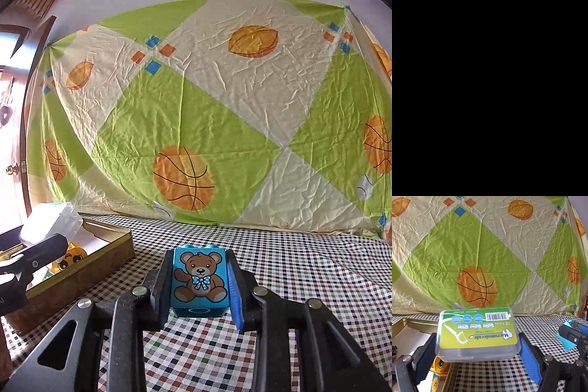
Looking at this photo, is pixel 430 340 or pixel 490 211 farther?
pixel 490 211

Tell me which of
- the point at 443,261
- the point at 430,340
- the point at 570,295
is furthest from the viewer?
the point at 570,295

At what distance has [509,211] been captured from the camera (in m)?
0.416

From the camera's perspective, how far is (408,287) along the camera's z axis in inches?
15.58

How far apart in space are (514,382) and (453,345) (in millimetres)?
167

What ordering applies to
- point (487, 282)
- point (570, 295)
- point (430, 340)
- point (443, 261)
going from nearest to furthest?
point (430, 340) → point (443, 261) → point (487, 282) → point (570, 295)

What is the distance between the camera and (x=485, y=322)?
0.359 feet

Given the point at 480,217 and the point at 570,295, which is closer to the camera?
the point at 480,217

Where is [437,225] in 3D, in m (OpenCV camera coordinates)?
(-0.189, -0.268, 0.359)

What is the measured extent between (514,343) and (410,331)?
0.319 m

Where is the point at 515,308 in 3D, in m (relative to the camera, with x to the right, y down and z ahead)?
(0.113, 0.060, 0.499)

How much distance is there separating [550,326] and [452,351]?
0.455 meters

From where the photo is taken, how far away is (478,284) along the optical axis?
0.439 meters

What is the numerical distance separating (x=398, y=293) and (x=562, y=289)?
776 mm

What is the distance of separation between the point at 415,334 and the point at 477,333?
27.8cm

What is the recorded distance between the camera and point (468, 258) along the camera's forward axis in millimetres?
412

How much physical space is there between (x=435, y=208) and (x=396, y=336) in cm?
48.1

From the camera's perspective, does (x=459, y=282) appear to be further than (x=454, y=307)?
No

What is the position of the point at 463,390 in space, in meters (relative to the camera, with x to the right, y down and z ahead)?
(-0.040, 0.158, 0.143)

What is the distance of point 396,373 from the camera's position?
42 millimetres

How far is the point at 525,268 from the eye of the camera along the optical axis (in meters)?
0.473

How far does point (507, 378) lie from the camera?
0.182 metres

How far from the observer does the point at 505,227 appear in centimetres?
42.4
